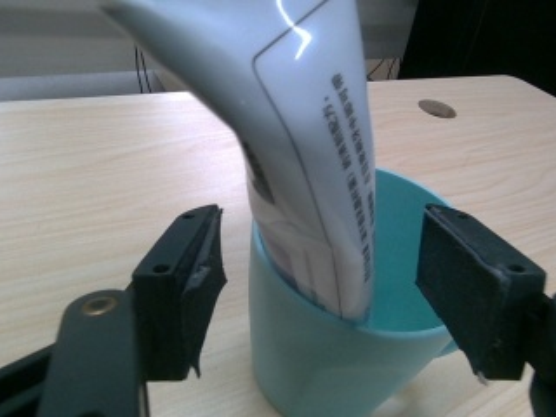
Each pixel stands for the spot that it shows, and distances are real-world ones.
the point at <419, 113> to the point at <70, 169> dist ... 38 centimeters
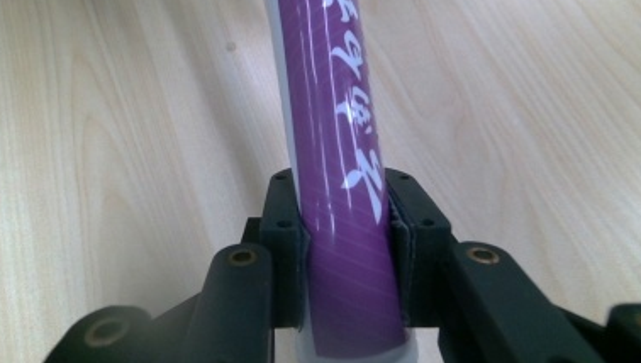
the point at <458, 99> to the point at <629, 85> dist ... 11 centimeters
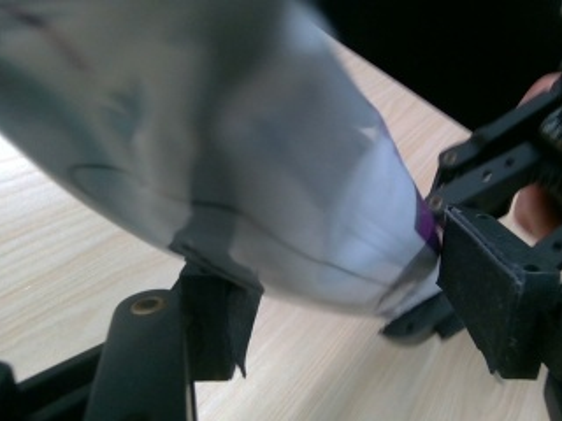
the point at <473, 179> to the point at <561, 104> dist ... 5 centimeters
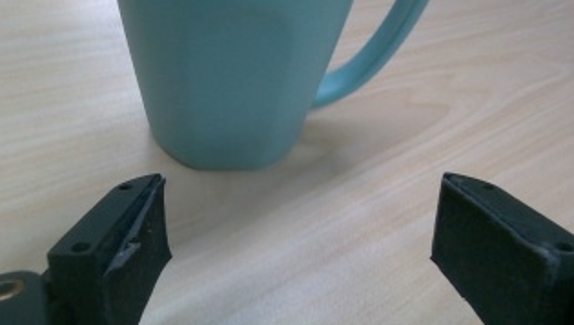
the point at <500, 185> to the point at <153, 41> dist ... 17 centimeters
